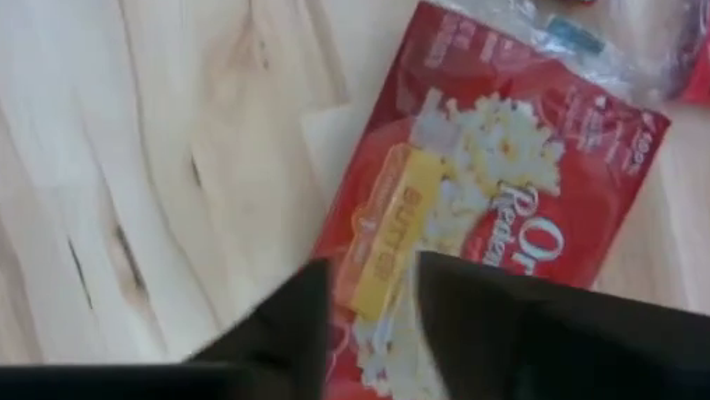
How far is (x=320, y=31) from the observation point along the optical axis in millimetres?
206

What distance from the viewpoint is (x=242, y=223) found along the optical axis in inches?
8.18

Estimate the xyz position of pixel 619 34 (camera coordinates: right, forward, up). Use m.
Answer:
(0.116, 0.202, 0.073)

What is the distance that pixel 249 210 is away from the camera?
208 millimetres

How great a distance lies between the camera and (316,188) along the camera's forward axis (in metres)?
0.21

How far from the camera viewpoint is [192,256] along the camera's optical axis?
0.684ft

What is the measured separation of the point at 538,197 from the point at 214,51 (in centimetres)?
15.5

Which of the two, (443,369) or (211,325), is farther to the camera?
(211,325)

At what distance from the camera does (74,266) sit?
210mm

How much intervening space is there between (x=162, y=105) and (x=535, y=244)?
6.85 inches

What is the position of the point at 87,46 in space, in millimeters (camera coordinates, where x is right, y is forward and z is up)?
(-130, 209, 74)

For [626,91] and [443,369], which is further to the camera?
[626,91]

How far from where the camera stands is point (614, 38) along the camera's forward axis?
0.20 meters

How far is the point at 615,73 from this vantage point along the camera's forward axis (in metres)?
0.20

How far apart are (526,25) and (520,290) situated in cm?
15.7

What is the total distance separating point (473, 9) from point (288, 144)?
103mm

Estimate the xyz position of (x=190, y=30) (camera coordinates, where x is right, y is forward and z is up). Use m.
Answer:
(-0.078, 0.208, 0.080)

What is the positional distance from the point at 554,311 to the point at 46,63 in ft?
0.80

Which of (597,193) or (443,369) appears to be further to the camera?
(597,193)

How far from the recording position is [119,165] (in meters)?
0.21

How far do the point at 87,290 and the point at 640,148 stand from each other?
247mm
